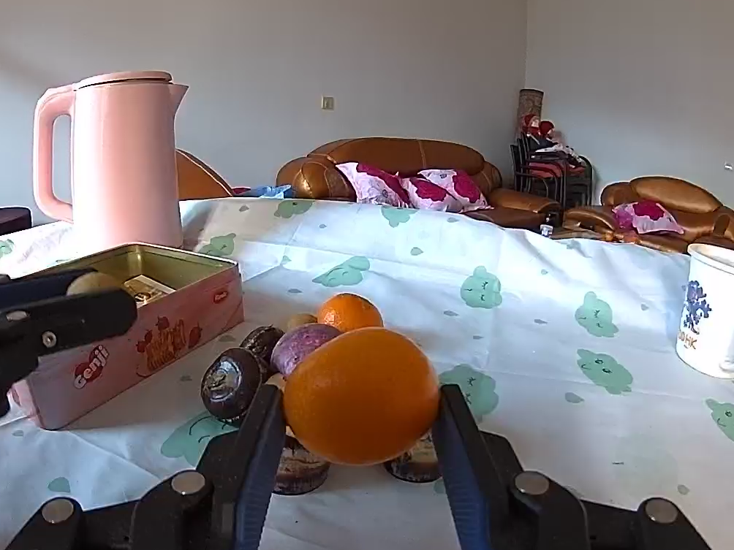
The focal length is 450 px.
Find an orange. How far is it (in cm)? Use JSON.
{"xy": [362, 396], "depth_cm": 10.1}
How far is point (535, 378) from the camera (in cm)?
29.1
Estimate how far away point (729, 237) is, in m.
2.594
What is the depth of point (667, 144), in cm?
324.3
